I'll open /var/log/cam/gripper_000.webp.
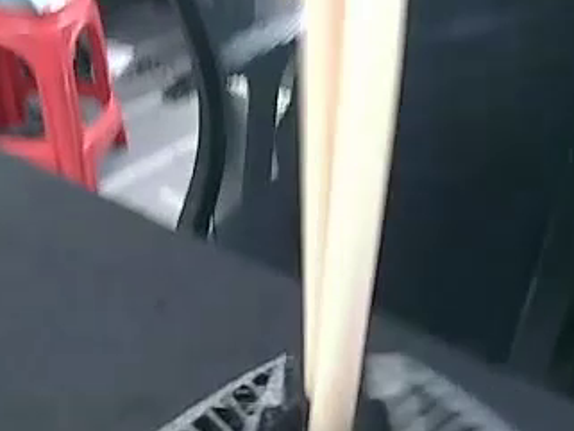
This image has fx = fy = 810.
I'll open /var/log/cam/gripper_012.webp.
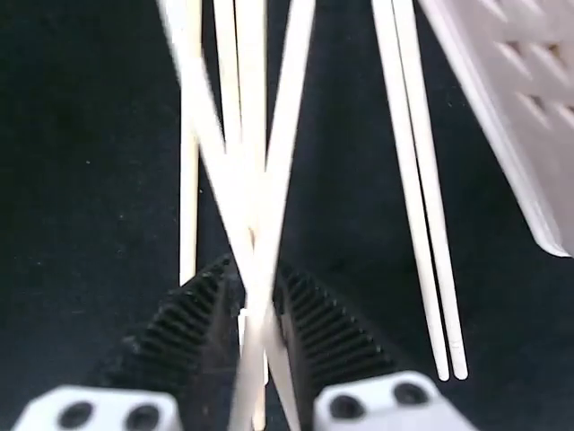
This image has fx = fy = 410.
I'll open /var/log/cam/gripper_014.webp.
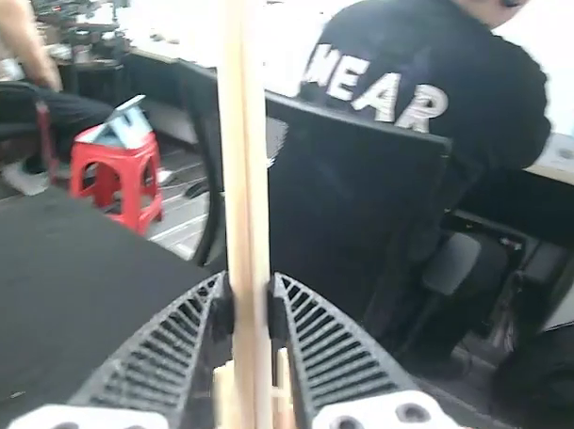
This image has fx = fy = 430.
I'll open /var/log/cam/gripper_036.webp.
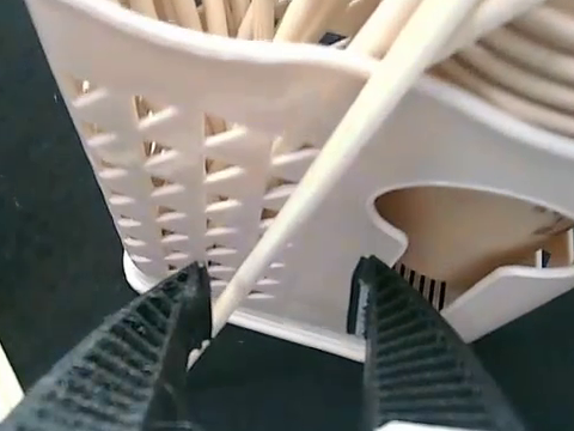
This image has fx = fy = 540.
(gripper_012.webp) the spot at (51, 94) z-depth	13.4 cm
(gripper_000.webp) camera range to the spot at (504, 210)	60.9 cm
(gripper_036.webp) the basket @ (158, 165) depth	13.8 cm
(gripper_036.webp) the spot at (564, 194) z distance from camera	10.9 cm
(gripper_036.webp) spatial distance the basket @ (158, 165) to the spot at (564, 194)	9.2 cm
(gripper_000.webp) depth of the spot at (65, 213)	50.6 cm
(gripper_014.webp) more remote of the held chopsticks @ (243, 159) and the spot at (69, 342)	the spot at (69, 342)
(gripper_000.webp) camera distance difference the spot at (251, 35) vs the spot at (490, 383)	26.2 cm
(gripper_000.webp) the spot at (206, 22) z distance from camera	65.9 cm
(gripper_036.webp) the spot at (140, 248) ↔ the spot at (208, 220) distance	3.9 cm
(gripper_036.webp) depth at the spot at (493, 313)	17.1 cm
